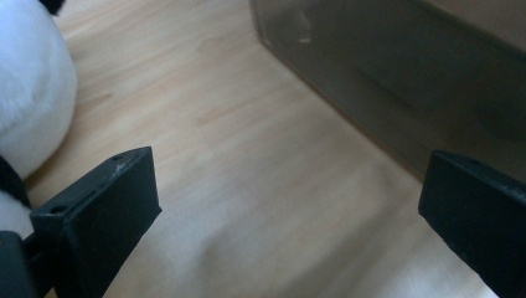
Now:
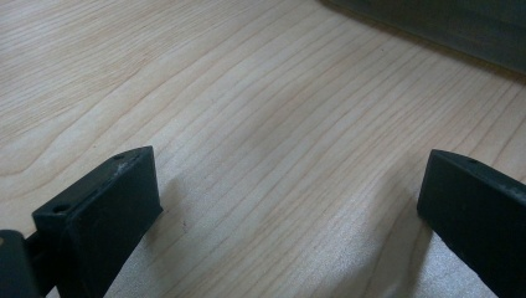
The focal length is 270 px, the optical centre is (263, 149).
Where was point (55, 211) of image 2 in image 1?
on the gripper
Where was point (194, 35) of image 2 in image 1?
[327, 233]
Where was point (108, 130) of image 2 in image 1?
out of view
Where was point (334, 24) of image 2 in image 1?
hidden
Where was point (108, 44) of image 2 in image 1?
[235, 238]
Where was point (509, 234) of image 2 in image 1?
on the gripper
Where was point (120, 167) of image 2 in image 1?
on the gripper
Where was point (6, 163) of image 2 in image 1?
out of view
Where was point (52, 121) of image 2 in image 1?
out of view
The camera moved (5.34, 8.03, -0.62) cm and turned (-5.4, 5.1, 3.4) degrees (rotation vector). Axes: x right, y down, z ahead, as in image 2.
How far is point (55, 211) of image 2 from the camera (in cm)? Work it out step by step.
In image 1: it moves with the camera, so can't triangulate
Estimated depth ≈ 5.4 cm
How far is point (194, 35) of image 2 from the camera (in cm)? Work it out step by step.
In image 1: (327, 233)
Lens distortion: small
Without the rotation = (327, 233) rotated by (5.4, -5.1, -3.4) degrees = (305, 202)
Parallax in y = 202 - 35 = 167 px
Pixels from centre = 202 - 149 = 53 px
Depth = (focal length × move down - pixels from centre × move ahead) / parallax = (270 × 8.03 - 53 × (-0.62)) / 167 = (2168.1 - (-32.86)) / 167 = 2200.96 / 167 = 13.2 cm
